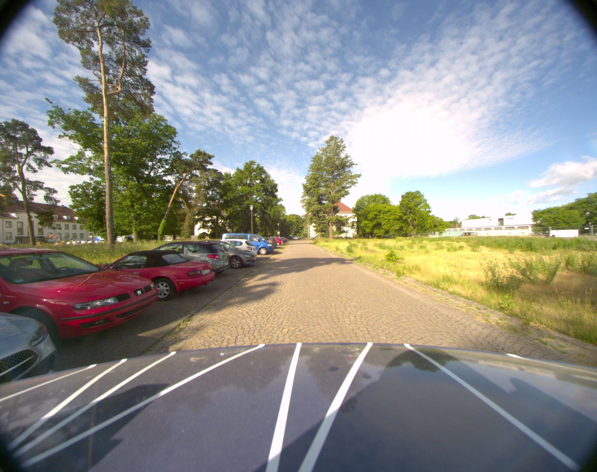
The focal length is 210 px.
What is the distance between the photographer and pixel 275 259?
15.8 meters

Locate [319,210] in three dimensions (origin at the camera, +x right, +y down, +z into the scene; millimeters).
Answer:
(5729, -7912, 59666)

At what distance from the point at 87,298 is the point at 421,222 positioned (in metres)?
51.5

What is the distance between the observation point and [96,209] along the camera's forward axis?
53296mm

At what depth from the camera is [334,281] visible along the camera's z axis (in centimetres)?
767

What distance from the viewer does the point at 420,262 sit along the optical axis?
11784 millimetres

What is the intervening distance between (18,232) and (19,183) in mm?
60910

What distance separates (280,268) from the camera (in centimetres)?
1116

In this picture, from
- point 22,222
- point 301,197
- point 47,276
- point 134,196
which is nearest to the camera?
point 47,276

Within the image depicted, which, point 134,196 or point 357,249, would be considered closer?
point 357,249

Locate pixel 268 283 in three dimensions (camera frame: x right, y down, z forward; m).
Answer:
(-1.14, 1.64, 7.65)

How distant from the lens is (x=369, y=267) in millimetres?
11108

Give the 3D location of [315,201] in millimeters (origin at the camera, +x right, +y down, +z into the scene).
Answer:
(4414, -10568, 59478)

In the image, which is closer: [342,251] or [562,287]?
[562,287]

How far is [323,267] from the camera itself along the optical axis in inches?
446

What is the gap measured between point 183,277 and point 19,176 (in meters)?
54.1

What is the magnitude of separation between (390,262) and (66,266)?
10.8m

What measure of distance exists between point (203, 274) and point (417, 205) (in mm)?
55397

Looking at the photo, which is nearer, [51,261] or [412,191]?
[51,261]

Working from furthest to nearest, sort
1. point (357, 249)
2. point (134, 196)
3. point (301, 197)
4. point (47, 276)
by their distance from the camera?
point (301, 197) > point (134, 196) > point (357, 249) > point (47, 276)

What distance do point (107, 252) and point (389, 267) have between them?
1549 centimetres

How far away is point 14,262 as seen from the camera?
3495 mm

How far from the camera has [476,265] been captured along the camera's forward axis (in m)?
10.6
